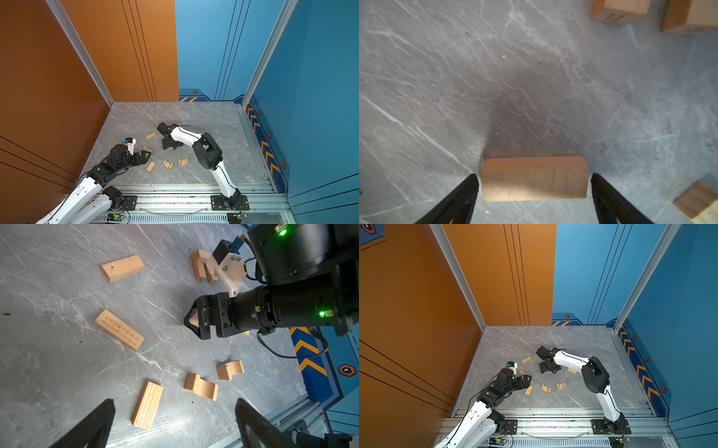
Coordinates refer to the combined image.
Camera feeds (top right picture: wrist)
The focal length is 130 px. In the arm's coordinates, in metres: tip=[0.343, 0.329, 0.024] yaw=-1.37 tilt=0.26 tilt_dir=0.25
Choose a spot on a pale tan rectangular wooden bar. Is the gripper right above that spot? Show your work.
Pale tan rectangular wooden bar: pixel (533, 184)
Going straight down, the gripper lands at: (533, 180)
Error right in the picture ≈ 0.001 m
Error up in the picture ≈ 0.003 m
Picture right, in the arm's axes = (cos(yaw), sin(yaw)) = (cos(-1.37), sin(-1.37)) = (0.199, -0.980)
Picture up, in the arm's axes = (-sin(yaw), cos(yaw)) = (0.980, 0.199)
Move = error right × picture right + error up × picture up = 0.001 × (0.199, -0.980) + 0.003 × (0.980, 0.199) = (0.003, 0.000) m
Goal = tip + move = (0.343, 0.329) + (0.003, 0.000) = (0.346, 0.329) m
Length of the move = √(0.003² + 0.000²) = 0.003 m
Lined up (within 0.02 m)? 0.003 < 0.02, so yes
